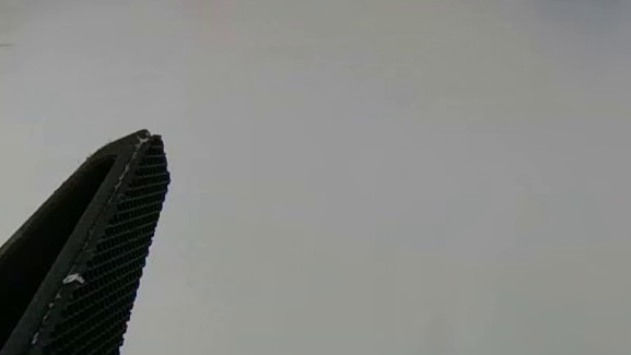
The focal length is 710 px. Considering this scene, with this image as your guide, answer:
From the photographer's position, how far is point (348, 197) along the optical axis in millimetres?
340

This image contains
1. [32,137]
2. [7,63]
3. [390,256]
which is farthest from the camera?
[7,63]

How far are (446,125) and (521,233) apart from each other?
9.2 centimetres

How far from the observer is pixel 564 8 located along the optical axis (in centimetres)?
48.1

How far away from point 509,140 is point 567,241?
0.260ft

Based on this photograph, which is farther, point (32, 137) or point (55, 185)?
point (32, 137)

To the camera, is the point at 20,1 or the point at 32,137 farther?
the point at 20,1

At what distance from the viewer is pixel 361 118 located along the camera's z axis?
0.39 m

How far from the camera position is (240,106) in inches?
16.28

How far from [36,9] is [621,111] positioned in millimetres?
419

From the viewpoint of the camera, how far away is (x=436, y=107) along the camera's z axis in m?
0.40

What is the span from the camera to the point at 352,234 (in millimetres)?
320

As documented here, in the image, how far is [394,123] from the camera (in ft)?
1.27

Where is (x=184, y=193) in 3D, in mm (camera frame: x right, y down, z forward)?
(-63, 8, 355)

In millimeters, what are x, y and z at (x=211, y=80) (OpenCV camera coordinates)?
(-62, -59, 442)

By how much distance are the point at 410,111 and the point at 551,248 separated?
0.412 feet

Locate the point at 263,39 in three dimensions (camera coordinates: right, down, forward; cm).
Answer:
(-3.4, -9.1, 47.6)

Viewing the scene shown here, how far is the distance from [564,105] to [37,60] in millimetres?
333

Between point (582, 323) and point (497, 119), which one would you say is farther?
point (497, 119)

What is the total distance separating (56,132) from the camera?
1.342 ft

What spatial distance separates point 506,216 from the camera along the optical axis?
12.59 inches

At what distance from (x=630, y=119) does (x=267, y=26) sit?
247 mm

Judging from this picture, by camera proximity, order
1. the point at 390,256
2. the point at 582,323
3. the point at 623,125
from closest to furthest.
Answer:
1. the point at 582,323
2. the point at 390,256
3. the point at 623,125
